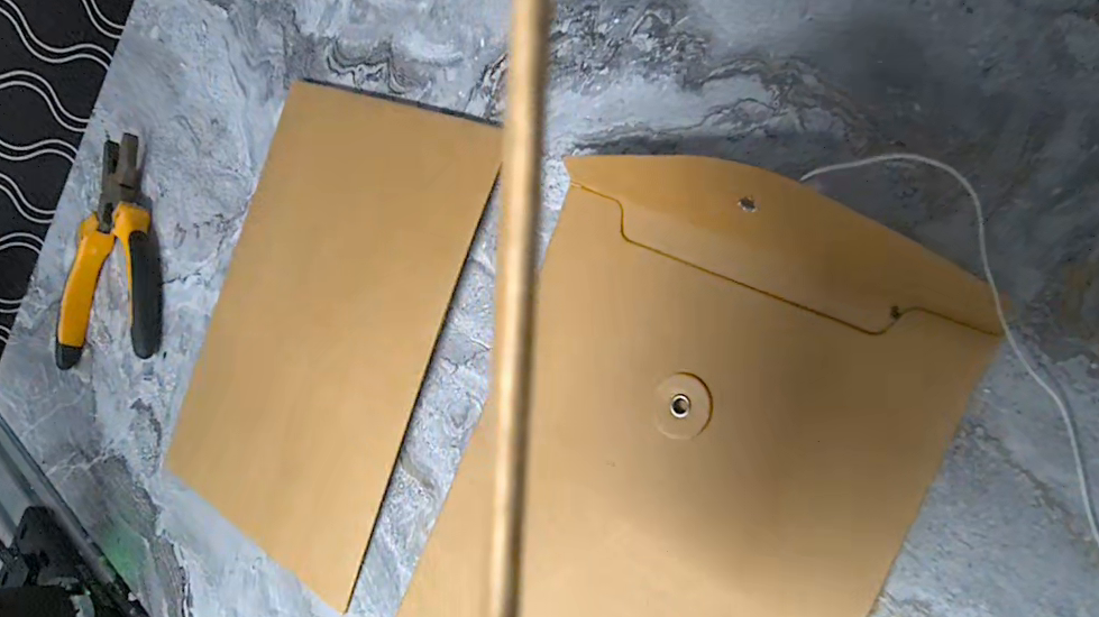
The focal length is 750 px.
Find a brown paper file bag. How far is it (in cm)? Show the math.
Position in the image: (374, 187)
Edges: (252, 540), (403, 103)
Apparent span = √((403 - 252)² + (540 - 103)²) = 462 px
True span ≈ 23.7 cm
Distance = focal length × true span / apparent span = 750 × 23.7 / 462 = 38.5 cm
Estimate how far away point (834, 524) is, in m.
0.26
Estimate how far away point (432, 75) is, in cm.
40.5
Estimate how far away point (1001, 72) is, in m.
0.26
